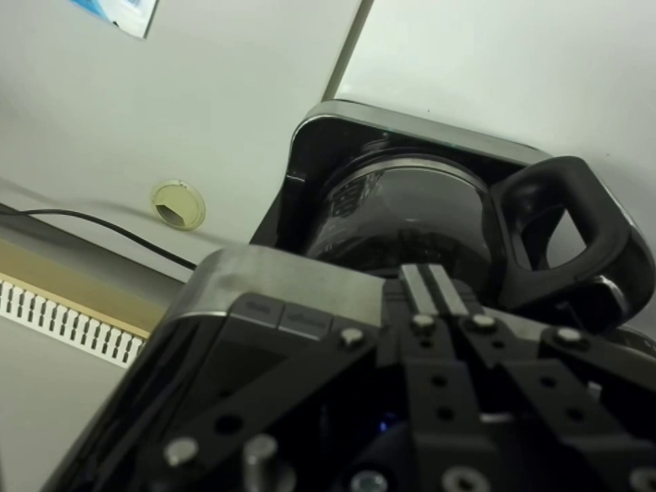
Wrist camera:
Prompt: In terms of distance to the camera, which is greater: the spot at (485, 324) or the spot at (22, 162)?
Response: the spot at (22, 162)

Prompt: The spot at (566, 420) from the spot at (22, 162), distance? Report lengths in cm.
Response: 74.1 cm

Prompt: what depth is the spot at (267, 426) at
Report lengths in cm.
Response: 9.1 cm

